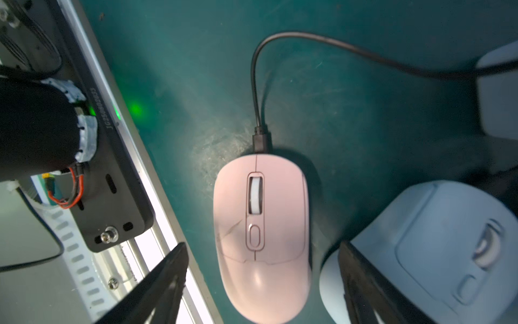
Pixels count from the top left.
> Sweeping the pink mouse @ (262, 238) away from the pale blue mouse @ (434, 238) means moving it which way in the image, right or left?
left
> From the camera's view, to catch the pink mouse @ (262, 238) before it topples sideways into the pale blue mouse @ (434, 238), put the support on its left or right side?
right
